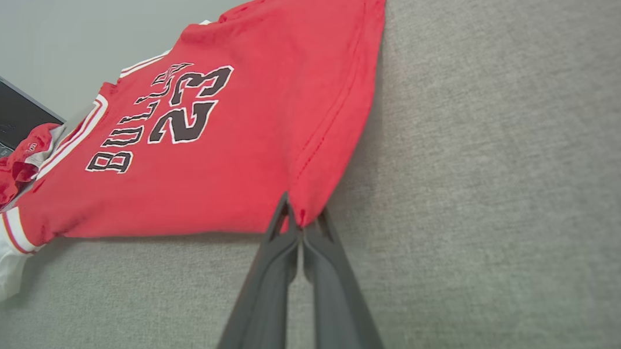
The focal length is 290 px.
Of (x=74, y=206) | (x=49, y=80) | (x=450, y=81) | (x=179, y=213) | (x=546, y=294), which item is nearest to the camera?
(x=546, y=294)

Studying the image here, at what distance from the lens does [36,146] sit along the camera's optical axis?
416 millimetres

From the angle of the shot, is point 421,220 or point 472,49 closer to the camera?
point 421,220

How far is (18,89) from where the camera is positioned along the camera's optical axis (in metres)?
0.852

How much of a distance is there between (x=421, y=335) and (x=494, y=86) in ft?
0.370

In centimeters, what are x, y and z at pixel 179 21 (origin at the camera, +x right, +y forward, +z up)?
(-31.6, 67.9, 37.1)

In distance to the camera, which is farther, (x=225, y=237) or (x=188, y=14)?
(x=188, y=14)

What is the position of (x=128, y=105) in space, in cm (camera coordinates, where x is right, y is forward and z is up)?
(-20.3, 31.1, 7.7)

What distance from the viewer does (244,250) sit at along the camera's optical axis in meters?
0.148

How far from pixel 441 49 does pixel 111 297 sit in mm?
251

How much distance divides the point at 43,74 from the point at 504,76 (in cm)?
115.8

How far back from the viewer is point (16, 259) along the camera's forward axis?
0.216m

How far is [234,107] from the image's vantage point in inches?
8.03

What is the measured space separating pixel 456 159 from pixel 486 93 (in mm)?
37

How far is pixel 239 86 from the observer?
0.217 metres

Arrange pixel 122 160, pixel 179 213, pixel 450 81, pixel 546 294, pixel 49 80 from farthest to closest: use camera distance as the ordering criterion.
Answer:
pixel 49 80
pixel 122 160
pixel 179 213
pixel 450 81
pixel 546 294

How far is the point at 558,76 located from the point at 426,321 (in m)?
0.117

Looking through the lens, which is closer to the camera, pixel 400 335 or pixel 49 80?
pixel 400 335

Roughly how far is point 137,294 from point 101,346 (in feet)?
0.125

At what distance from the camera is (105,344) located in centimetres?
16.1

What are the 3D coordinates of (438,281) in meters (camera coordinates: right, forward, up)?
(0.048, 0.105, -0.040)

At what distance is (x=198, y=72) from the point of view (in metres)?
0.267

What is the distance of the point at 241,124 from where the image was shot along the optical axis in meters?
0.188
